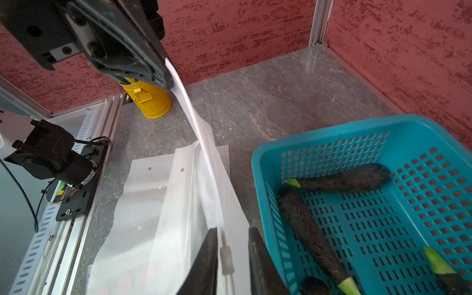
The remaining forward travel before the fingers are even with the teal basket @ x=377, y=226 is 119mm.
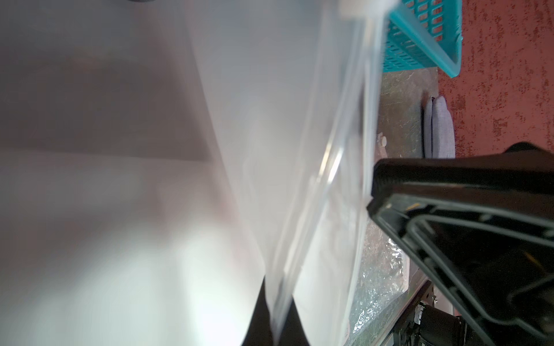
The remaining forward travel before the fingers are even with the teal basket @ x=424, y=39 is 121mm.
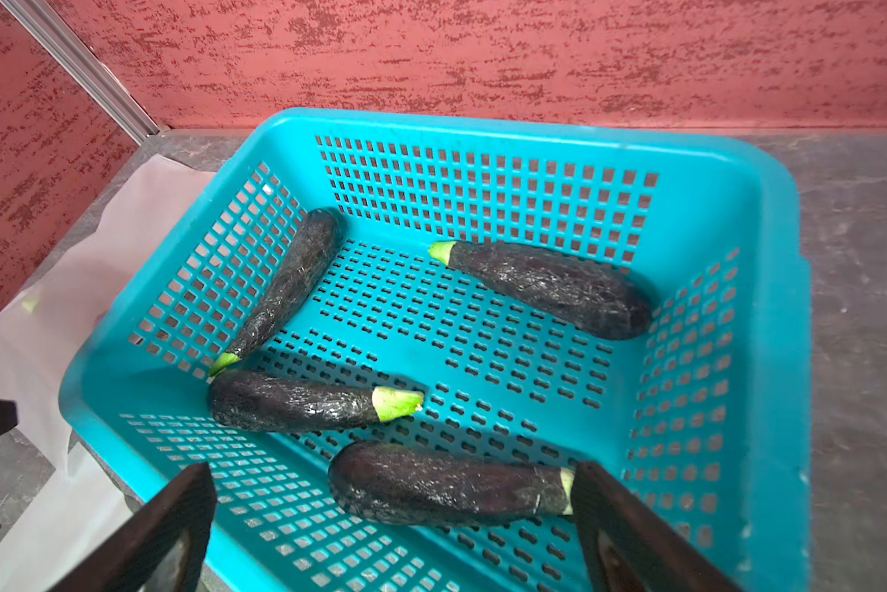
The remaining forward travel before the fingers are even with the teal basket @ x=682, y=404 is 71mm.
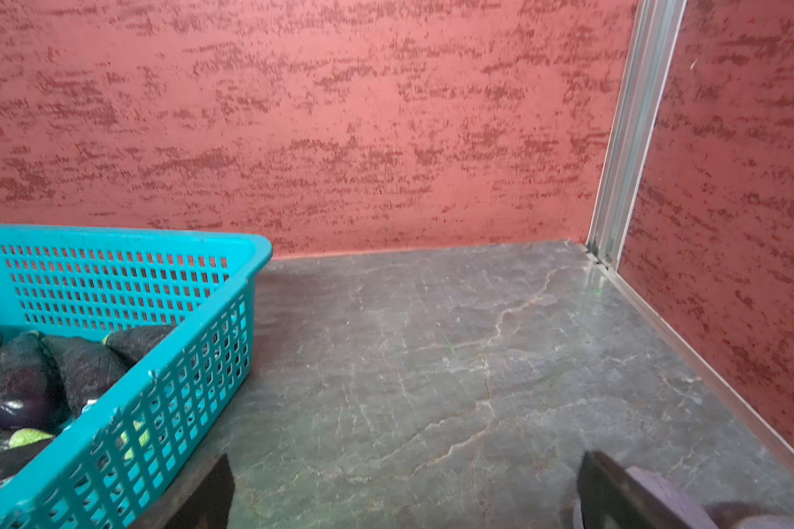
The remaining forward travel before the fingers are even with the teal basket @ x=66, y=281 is 246mm.
